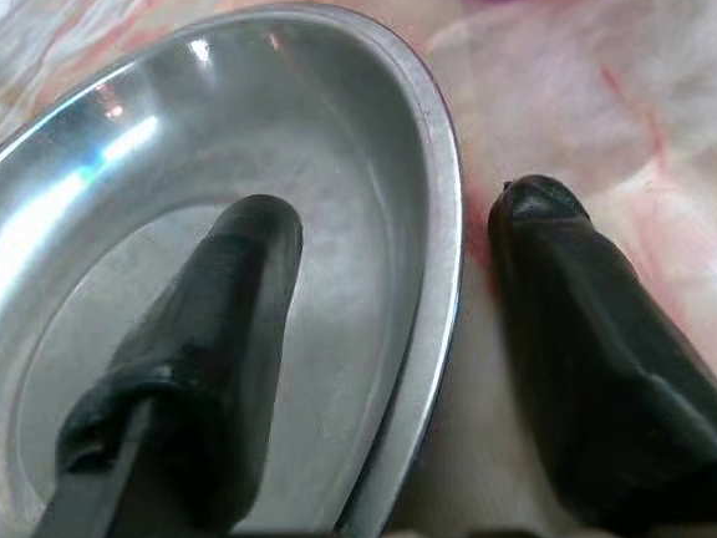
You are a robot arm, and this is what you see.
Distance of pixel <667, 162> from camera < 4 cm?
no

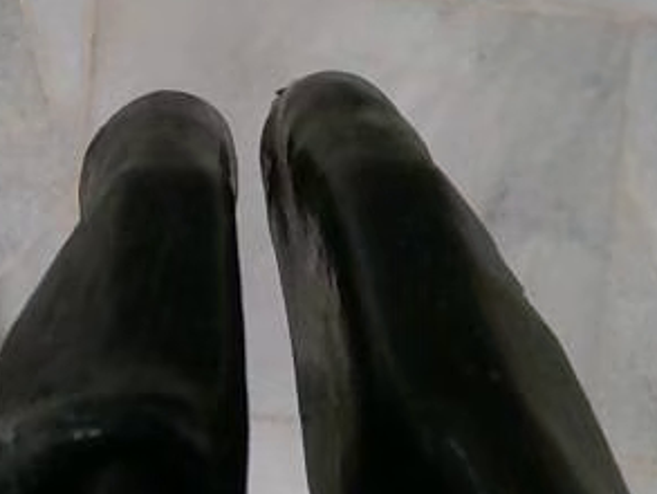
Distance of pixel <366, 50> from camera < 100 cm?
yes

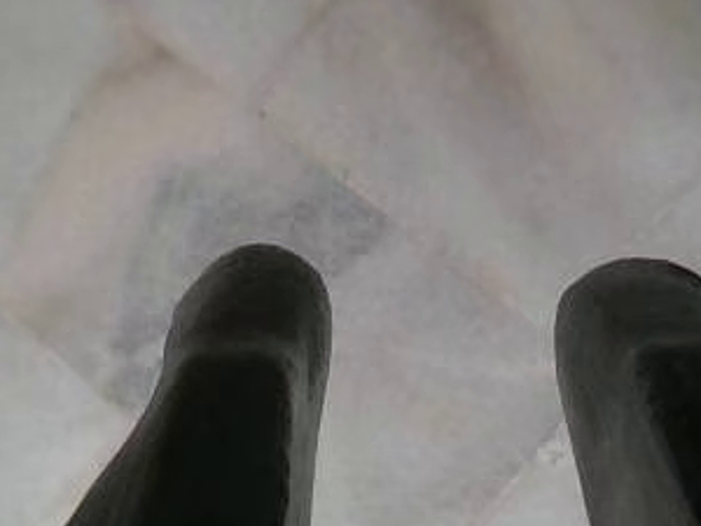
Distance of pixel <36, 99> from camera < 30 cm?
no

